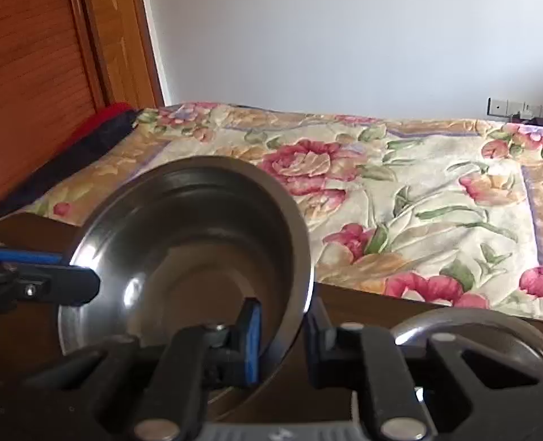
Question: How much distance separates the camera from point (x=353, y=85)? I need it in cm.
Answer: 188.8 cm.

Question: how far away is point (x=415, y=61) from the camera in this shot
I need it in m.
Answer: 1.706 m.

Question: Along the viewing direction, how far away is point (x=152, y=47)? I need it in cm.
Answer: 210.2 cm.

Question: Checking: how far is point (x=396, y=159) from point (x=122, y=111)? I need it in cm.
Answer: 87.6 cm.

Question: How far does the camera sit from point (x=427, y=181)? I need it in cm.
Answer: 91.5 cm.

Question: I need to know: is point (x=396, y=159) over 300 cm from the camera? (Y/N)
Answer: N.

